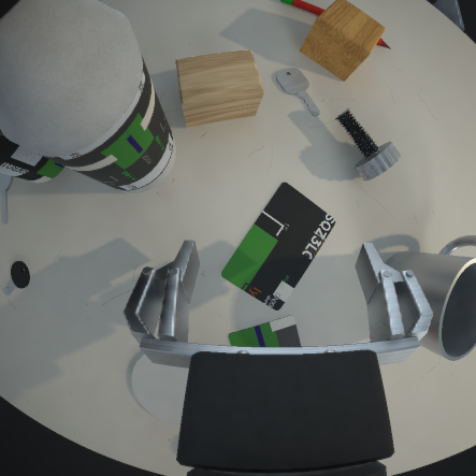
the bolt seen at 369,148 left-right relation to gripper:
right
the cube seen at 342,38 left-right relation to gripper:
right
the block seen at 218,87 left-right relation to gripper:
left
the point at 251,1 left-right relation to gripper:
left
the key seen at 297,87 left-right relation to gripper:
right
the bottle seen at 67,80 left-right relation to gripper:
left
